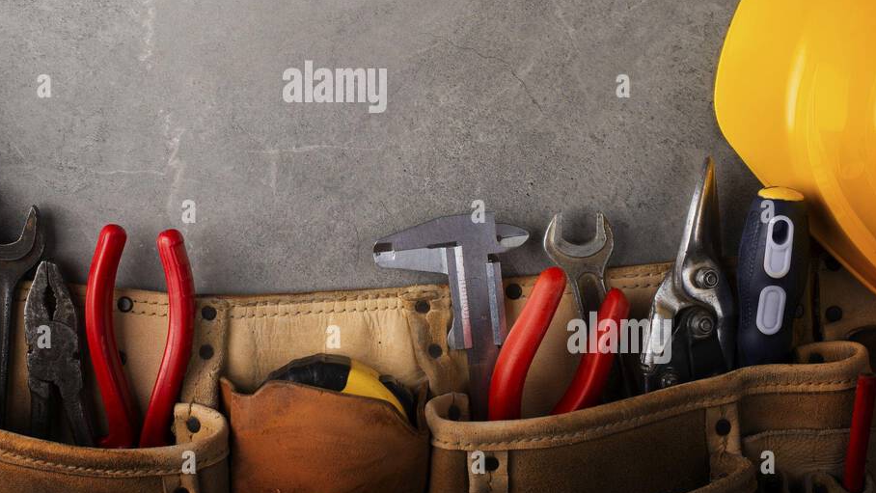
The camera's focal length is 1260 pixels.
the red plier grip located at [107, 340] distance to camera (centimetres)	71.4
the red handled pliers located at [109, 350] / the red plier grip located at [107, 340] distance (centimetres)	0.6
the tin snips located at [693, 301] observed depth (centimetres)	71.4
dist the tin snips located at [693, 301] to the spot at [738, 12] (centimetres)	17.4
the red handled pliers located at [109, 350] range from camera (centimetres)	71.4
distance from camera to the spot at [171, 132] (centimetres)	75.9
the spot at [787, 104] observed depth (centimetres)	72.2
